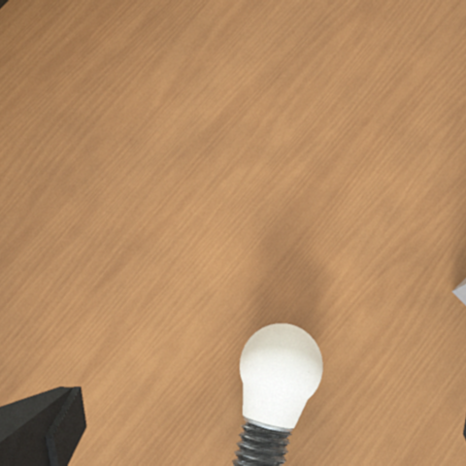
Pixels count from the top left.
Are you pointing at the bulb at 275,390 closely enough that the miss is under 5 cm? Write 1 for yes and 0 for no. 0
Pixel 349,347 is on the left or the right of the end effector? right
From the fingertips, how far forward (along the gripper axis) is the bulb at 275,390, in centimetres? 9.5
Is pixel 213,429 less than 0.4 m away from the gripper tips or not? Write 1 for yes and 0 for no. 1
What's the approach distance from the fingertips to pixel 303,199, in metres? 0.187
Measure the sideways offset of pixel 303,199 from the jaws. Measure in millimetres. 14 right
